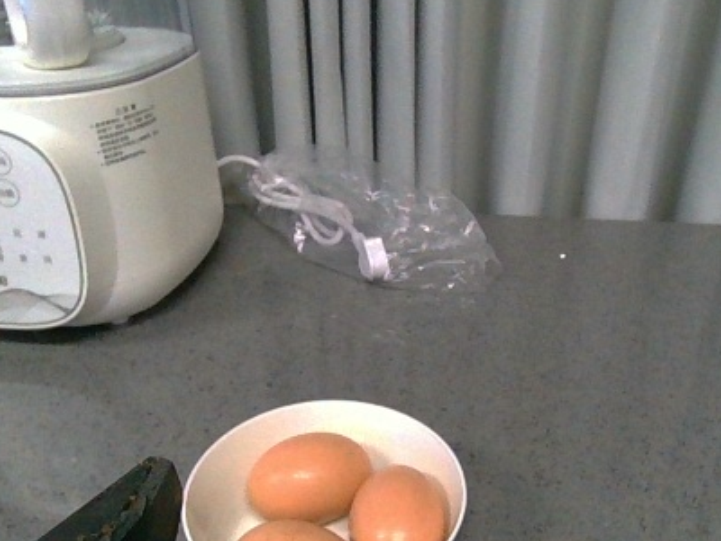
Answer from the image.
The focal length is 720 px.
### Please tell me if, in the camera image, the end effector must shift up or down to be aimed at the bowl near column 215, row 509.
Down, in the image.

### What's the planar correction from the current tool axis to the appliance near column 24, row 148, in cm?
The in-plane displacement from the gripper axis to the appliance near column 24, row 148 amounts to 21.9 centimeters left and 4.7 centimeters down.

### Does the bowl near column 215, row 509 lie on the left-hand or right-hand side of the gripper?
My answer: left.

